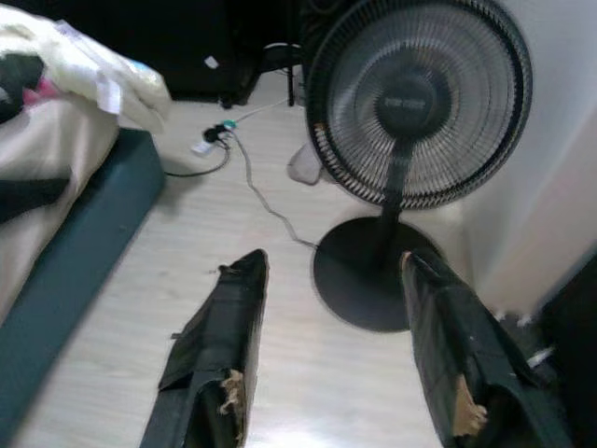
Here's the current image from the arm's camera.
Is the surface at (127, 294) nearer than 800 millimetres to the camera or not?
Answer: no
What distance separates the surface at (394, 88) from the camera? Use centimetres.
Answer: roughly 60.7 centimetres
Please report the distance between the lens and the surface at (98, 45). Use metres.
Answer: roughly 0.774 metres
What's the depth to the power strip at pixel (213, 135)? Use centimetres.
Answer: roughly 131.8 centimetres
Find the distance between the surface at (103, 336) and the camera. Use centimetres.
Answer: roughly 89.9 centimetres
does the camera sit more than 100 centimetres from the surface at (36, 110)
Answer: no
